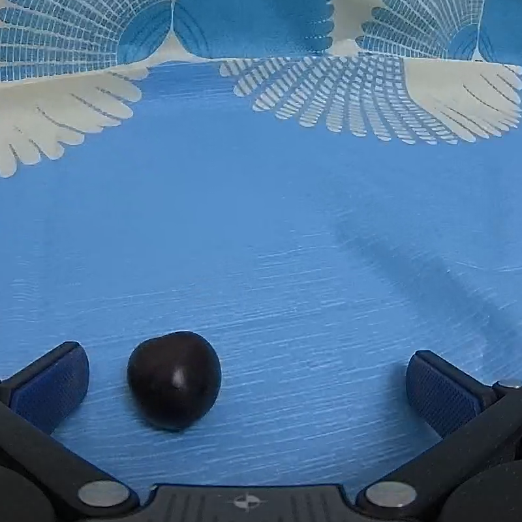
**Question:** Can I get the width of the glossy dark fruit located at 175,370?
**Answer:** 0.025 meters

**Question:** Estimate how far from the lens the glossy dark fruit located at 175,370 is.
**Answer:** 0.125 meters

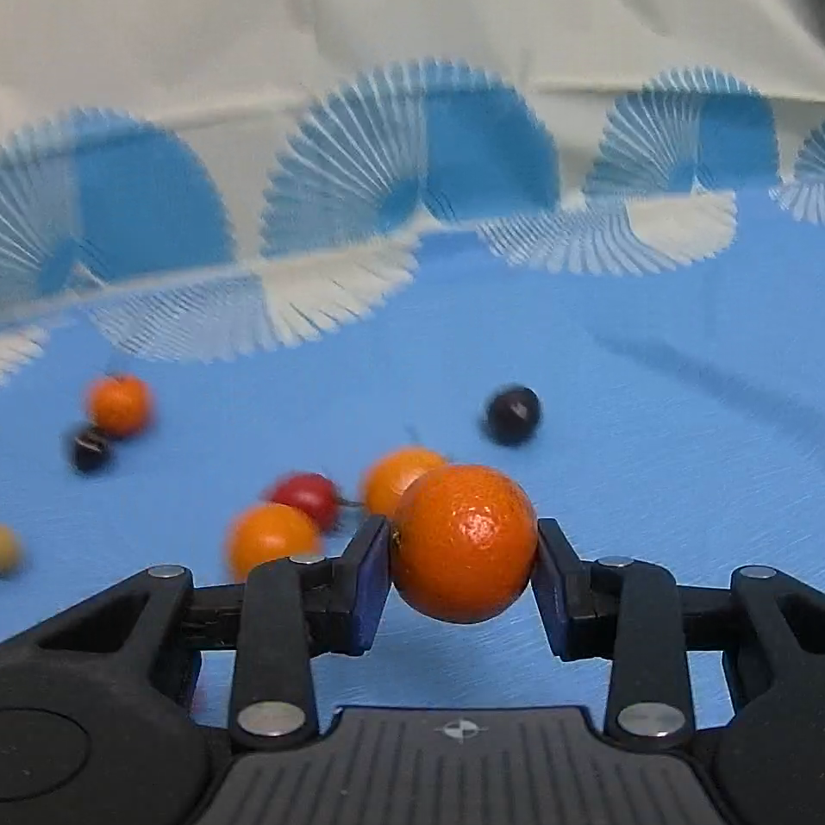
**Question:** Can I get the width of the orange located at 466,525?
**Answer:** 0.029 meters

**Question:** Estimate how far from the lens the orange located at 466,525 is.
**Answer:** 0.124 meters

